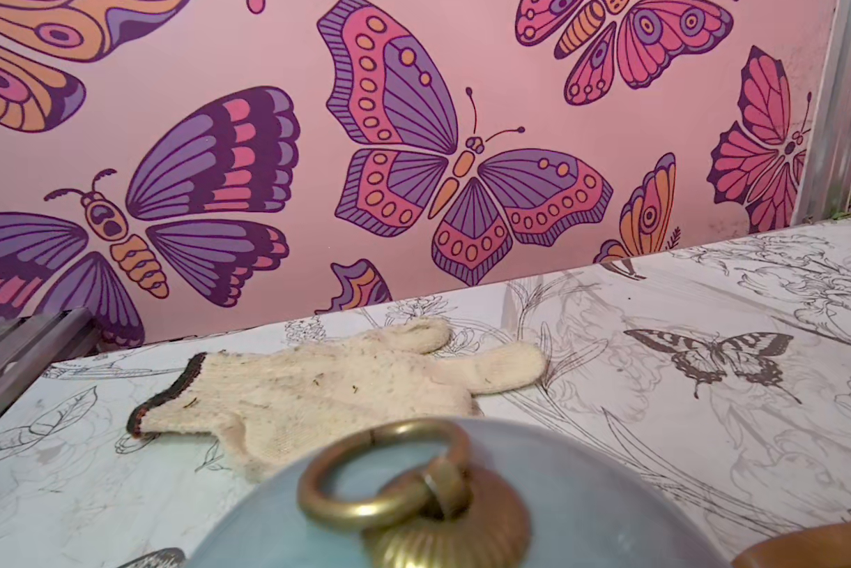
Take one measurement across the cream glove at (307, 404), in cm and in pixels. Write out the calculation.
Actual span ≈ 21.1 cm
Edges: (131, 433), (544, 367)
Span in the image = √((544 − 131)² + (433 − 367)²) = 418 px
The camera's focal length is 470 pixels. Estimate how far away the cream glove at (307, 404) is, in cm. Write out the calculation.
Distance = focal length × actual span ÷ span in the image = 470 × 21.1 ÷ 418 = 23.7 cm
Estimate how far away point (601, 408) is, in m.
0.233
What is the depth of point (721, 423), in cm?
21.8
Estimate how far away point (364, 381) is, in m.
0.252
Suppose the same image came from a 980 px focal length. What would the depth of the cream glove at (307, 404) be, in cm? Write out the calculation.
Distance = focal length × actual span ÷ span in the image = 980 × 21.1 ÷ 418 = 49.5 cm
